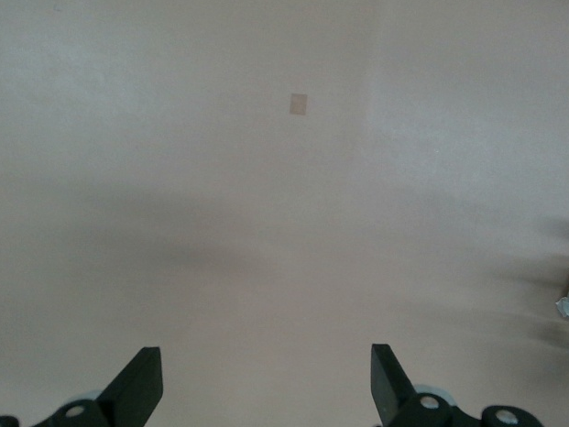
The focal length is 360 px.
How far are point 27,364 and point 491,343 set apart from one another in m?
0.771

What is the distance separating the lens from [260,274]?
1.845ft

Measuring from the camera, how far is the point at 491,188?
1.743 feet

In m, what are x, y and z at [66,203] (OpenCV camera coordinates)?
(-0.341, -0.015, 0.558)

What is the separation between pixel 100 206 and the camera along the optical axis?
557 millimetres

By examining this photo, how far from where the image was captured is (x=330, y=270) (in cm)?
55.8

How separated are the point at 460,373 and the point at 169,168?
22.54 inches

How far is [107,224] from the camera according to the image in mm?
560

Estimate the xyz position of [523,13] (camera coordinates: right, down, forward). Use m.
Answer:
(0.338, -0.283, 0.497)

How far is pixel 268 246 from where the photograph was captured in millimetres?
555

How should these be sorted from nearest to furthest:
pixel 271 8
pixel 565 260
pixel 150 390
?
1. pixel 150 390
2. pixel 271 8
3. pixel 565 260

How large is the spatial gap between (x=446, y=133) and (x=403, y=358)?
0.364 meters

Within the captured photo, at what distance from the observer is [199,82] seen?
527 millimetres

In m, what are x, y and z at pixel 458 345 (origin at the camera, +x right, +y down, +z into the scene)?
(0.284, 0.216, 0.567)

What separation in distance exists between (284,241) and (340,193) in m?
0.113

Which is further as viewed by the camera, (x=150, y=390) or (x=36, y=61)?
(x=36, y=61)

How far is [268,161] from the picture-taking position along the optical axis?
0.538 meters

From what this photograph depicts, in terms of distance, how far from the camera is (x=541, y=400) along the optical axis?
57.4cm

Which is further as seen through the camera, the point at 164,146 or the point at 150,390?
the point at 164,146

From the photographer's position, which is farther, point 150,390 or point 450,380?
point 450,380

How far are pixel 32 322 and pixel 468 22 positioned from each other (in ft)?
2.692

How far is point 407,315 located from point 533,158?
0.306 metres

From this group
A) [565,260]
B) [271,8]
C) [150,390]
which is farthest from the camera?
[565,260]
